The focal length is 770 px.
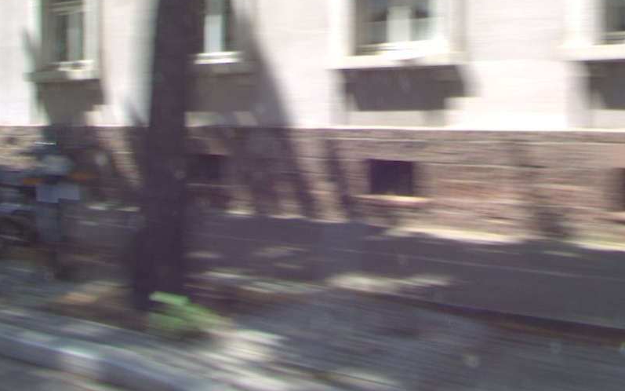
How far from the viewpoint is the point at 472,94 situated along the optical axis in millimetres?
8658

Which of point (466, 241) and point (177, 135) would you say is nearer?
point (177, 135)

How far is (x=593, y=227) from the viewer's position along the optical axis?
7.98 meters

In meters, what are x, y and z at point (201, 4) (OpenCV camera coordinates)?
(-0.80, -1.33, 5.53)

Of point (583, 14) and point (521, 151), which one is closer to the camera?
point (583, 14)

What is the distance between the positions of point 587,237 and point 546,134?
110 cm

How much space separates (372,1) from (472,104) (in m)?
1.92

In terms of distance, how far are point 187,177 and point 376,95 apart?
427cm

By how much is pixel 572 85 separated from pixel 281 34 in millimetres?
3892

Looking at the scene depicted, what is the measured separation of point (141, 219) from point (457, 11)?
4779 mm

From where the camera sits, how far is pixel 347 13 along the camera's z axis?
9446 mm

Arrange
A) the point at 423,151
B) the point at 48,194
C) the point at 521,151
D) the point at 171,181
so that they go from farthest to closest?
the point at 423,151, the point at 521,151, the point at 48,194, the point at 171,181

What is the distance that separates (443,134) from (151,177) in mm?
4299

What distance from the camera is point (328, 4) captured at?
964 centimetres

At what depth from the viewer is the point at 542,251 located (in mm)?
7583

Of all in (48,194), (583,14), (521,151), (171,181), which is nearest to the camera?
(171,181)

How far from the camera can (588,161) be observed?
7926mm

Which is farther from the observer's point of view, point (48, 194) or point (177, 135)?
point (48, 194)

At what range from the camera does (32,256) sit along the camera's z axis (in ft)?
25.6

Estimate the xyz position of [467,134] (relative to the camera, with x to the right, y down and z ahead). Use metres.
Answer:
(1.77, -0.66, 8.67)

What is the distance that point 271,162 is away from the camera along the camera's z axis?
10.2 m

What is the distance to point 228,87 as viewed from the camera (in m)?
10.7

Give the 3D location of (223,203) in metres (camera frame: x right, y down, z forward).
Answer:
(-1.21, 0.09, 10.75)
